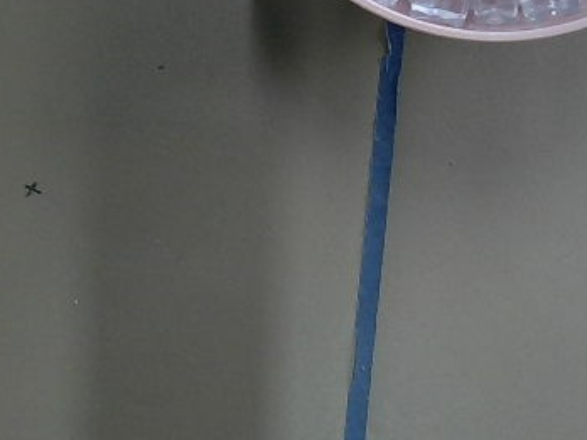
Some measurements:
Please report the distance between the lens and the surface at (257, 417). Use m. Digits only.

0.393

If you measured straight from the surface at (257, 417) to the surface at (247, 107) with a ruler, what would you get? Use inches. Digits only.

6.0

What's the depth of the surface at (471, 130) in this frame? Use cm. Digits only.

36.8

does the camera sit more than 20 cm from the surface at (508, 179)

Yes.

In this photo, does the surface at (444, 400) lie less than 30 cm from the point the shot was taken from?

No.

